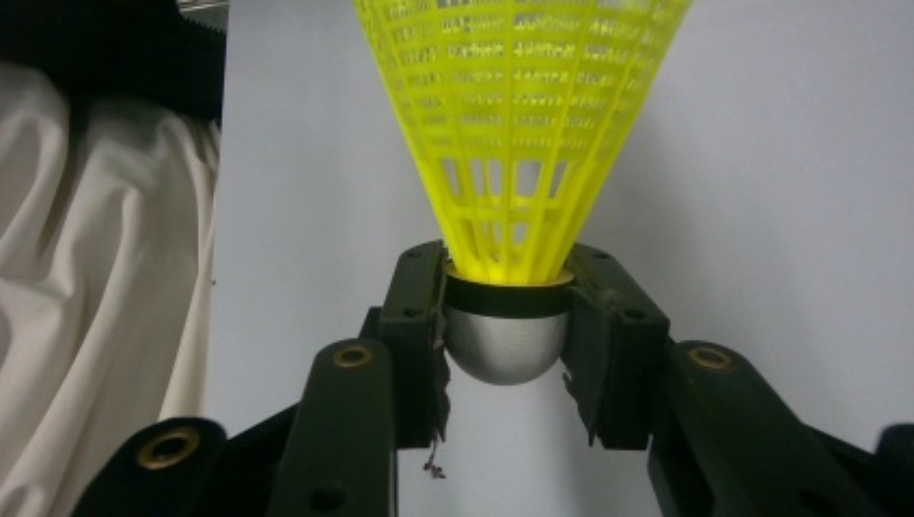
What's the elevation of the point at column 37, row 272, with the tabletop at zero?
1.0 inches.

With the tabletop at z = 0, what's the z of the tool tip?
3.7 inches.

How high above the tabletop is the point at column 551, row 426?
0.0 inches.

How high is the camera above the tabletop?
8.0 inches.

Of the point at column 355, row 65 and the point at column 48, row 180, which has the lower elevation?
The point at column 355, row 65.

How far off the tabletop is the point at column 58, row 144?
0.7 inches.

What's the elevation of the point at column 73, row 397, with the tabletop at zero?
0.6 inches.

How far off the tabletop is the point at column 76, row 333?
0.7 inches.

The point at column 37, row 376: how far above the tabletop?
0.9 inches.

